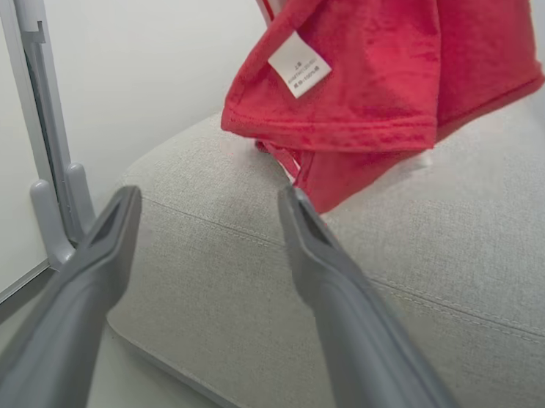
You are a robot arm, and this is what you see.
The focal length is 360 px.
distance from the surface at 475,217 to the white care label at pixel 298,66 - 25.5 centimeters
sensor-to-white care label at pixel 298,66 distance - 20.0 centimeters
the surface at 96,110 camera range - 66.6 centimeters
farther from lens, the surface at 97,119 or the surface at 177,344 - the surface at 97,119
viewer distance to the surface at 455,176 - 42.2 centimeters
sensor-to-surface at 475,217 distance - 36.4 centimeters
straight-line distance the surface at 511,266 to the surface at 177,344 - 35.1 centimeters
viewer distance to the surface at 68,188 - 65.5 centimeters
